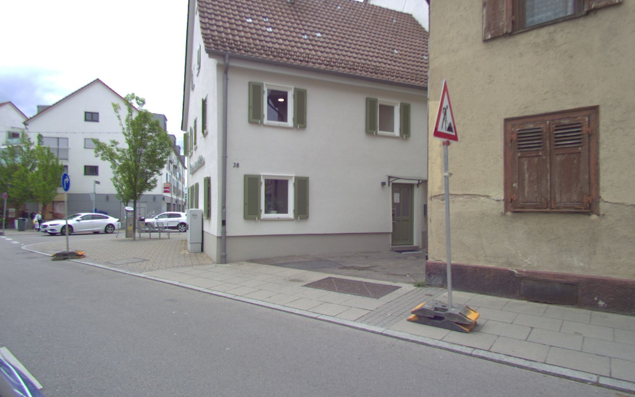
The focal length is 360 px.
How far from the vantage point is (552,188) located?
5.41 metres

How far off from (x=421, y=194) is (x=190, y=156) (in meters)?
9.51

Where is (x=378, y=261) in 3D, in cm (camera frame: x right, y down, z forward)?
(173, 174, 1037)

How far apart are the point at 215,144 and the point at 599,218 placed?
8.29 metres

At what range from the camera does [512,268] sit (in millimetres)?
5720

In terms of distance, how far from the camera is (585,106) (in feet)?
16.8

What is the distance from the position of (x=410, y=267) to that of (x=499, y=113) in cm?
466

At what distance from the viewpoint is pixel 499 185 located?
5.83m

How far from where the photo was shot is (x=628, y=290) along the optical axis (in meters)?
4.80

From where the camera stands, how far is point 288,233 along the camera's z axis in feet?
33.4

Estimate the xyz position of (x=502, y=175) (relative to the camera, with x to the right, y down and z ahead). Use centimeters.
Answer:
(293, -35, 581)

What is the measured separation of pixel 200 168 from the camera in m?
12.4

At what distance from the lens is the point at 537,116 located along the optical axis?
5.51 metres

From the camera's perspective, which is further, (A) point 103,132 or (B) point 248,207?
(A) point 103,132

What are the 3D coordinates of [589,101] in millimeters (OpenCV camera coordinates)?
(3758, -1302, 5100)

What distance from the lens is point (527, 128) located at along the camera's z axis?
218 inches

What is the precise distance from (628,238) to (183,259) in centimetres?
1084

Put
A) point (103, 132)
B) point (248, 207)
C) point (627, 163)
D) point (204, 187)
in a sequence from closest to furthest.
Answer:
point (627, 163)
point (248, 207)
point (204, 187)
point (103, 132)

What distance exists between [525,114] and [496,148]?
0.61 metres

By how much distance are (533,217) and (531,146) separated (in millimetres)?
1050

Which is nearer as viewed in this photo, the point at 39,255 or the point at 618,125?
the point at 618,125

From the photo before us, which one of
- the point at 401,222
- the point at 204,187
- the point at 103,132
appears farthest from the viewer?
the point at 103,132

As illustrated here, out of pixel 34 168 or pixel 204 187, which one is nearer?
pixel 204 187
